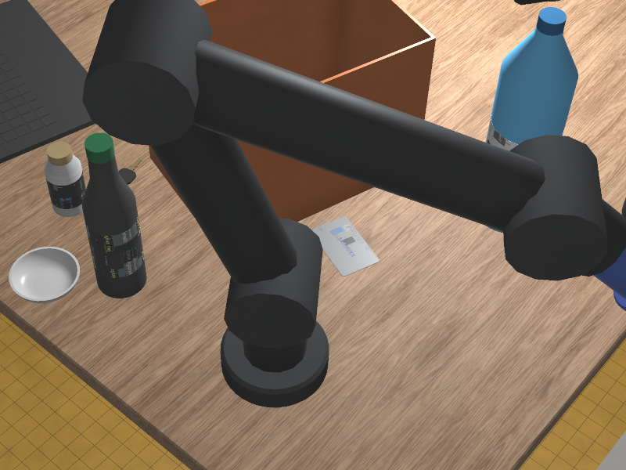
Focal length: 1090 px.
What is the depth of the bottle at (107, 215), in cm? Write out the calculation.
Real size ≈ 5.8 cm
Edge pixels: (84, 220), (136, 210)
Size in the image = √((136 - 84)² + (220 - 210)²) = 53 px
Distance from the camera = focal length × real size / size in the image = 1090 × 5.8 / 53 = 119.3 cm
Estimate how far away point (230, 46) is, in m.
1.399
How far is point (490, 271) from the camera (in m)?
1.347
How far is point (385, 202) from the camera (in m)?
1.419
